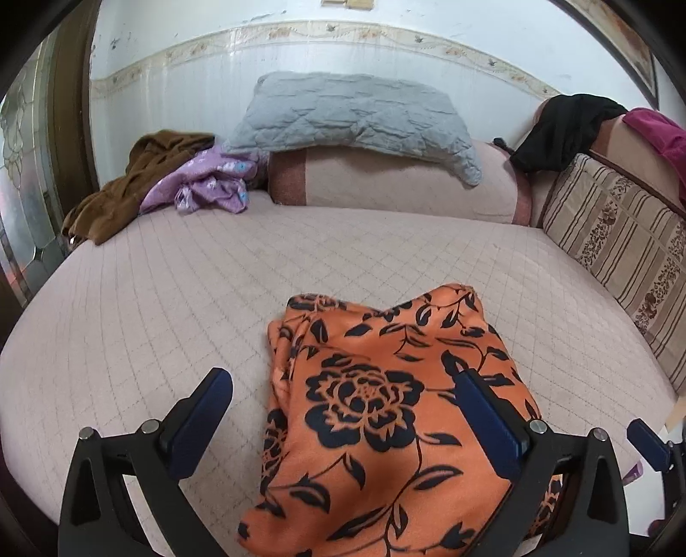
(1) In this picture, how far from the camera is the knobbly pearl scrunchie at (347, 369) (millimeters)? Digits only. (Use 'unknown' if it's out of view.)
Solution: unknown
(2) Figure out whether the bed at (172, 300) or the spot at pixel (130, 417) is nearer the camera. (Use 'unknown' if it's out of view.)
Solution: spot at pixel (130, 417)
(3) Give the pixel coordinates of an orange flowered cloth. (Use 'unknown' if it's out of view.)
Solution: (386, 411)
